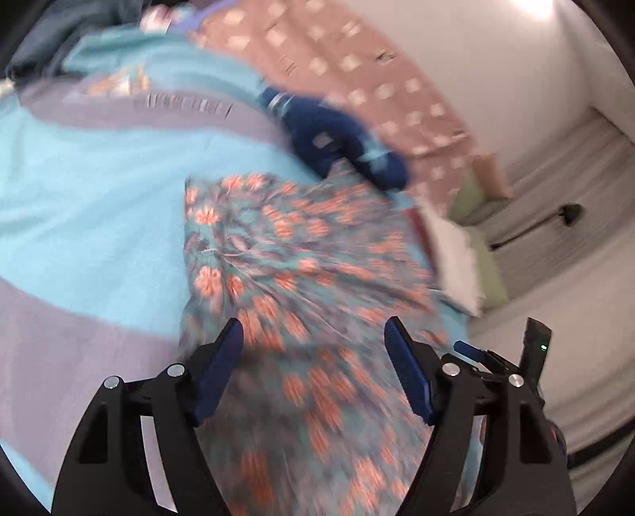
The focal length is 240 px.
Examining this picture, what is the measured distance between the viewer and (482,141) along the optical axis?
1175 mm

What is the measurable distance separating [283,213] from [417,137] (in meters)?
1.036

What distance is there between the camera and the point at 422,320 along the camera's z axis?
341 millimetres

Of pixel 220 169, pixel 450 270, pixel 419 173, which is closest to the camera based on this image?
pixel 220 169

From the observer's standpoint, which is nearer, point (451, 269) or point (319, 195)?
point (319, 195)

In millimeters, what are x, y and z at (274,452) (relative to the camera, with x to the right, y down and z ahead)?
(-26, 126, 119)

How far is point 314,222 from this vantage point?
0.263 m

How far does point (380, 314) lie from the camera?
0.888 feet

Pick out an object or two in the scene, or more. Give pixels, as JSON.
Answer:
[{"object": "blue bedspread", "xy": [79, 190]}]

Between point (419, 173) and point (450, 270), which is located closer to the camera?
point (450, 270)

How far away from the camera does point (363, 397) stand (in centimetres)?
19.3

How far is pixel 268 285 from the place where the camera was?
18.7cm

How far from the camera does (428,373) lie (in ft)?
0.232

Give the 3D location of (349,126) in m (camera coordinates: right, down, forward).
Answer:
(0.044, -0.163, 0.273)

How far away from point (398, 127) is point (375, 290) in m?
0.926

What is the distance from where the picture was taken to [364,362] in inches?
8.51

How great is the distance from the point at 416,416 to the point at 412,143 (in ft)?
3.492

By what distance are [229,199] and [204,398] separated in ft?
0.561
